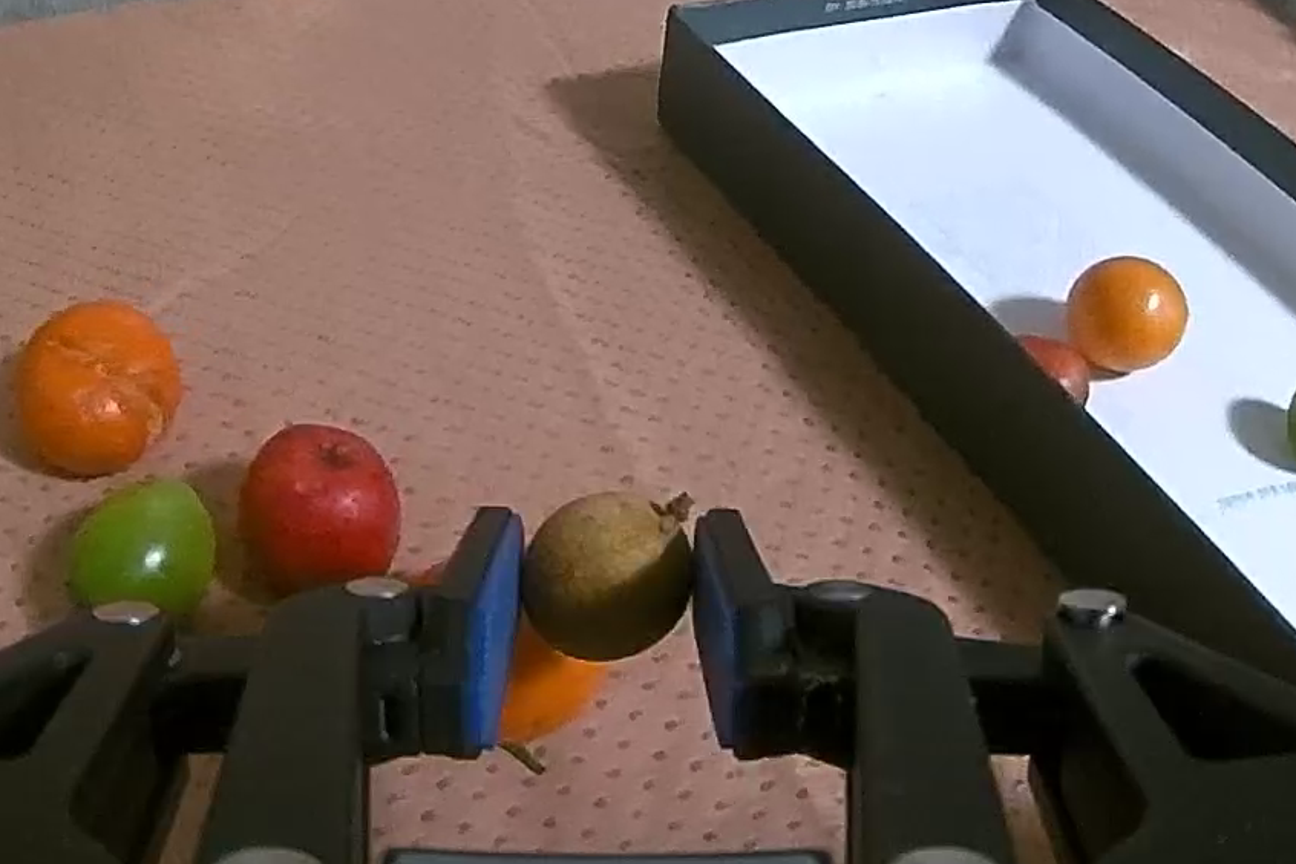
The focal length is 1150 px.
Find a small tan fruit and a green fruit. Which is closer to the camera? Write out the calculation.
Small tan fruit: pixel (607, 578), depth ≈ 14.6 cm
Green fruit: pixel (147, 543), depth ≈ 20.1 cm
Depths: 14.6 < 20.1
Closer: small tan fruit
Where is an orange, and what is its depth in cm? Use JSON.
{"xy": [95, 377], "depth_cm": 22.8}
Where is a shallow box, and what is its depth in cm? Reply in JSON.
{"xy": [947, 141], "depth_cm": 38.2}
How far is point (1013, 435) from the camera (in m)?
0.249
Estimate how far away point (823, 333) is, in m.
0.302
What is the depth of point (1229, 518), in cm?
25.9
